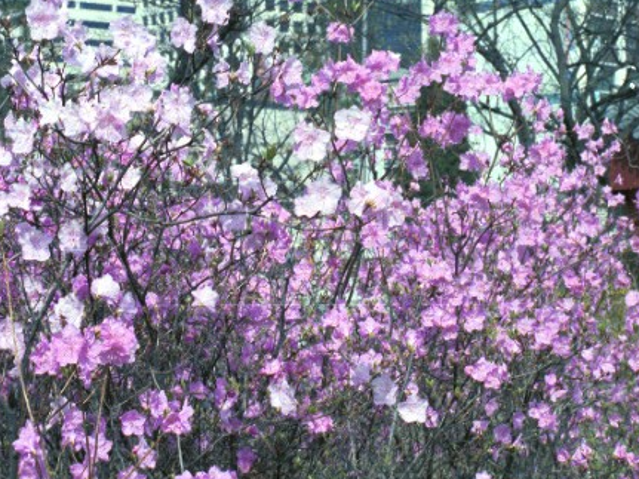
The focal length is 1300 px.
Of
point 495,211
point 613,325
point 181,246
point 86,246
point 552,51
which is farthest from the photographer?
point 552,51

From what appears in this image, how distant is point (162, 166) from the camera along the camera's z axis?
3278mm

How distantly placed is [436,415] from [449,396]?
0.27 m

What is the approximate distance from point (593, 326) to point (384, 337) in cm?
145

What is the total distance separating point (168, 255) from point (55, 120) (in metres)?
0.73

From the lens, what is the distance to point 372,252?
14.2 ft

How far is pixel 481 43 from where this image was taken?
16.1m

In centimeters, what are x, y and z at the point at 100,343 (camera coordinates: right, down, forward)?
(-45, 21, 268)

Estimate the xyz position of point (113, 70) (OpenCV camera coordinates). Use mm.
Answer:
(-472, -387, 2974)

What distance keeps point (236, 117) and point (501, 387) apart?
1.33m

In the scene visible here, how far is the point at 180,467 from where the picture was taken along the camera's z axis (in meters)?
3.22

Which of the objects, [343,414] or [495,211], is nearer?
[343,414]

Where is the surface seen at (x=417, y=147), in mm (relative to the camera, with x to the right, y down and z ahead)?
(280, -263, 3718)

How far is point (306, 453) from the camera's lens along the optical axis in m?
3.58

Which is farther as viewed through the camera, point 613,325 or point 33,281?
point 613,325

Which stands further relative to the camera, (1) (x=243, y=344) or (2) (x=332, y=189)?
(1) (x=243, y=344)

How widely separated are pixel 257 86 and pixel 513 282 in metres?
1.52

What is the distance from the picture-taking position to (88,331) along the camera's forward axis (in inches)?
105

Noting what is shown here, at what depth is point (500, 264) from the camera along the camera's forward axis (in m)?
4.35

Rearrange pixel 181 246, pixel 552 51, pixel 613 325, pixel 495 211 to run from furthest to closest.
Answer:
pixel 552 51 > pixel 613 325 > pixel 495 211 > pixel 181 246

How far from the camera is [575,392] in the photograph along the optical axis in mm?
4550

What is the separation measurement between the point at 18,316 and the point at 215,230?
2.13ft

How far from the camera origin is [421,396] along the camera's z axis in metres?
3.88
